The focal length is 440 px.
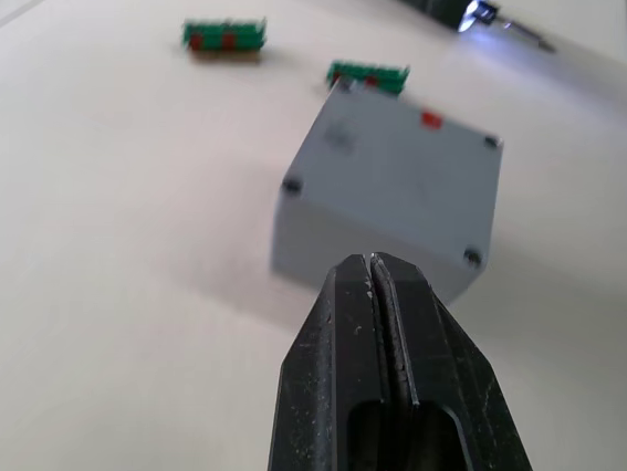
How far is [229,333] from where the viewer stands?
183 millimetres

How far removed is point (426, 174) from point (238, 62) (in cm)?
16.0

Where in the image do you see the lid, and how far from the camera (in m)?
(410, 153), 0.174 m

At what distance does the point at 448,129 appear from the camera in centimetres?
18.7

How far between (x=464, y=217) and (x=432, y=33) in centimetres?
22.6

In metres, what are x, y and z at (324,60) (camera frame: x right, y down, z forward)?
(0.007, -0.116, 0.288)

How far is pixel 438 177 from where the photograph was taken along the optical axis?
0.170 metres

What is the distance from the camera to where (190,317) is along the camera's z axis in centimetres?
18.4

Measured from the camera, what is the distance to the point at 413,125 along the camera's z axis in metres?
0.184

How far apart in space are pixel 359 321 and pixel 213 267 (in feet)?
0.458

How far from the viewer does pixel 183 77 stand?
0.845 feet

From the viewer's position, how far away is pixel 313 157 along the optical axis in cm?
16.4

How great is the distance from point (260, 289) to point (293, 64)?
0.519 feet

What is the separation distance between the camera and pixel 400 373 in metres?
0.061

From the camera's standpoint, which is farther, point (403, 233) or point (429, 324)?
point (403, 233)

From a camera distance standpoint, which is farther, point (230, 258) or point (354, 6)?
point (354, 6)

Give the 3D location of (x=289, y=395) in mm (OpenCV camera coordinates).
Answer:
(-3, 22, 61)

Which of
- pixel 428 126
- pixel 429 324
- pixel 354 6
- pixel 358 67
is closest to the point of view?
pixel 429 324
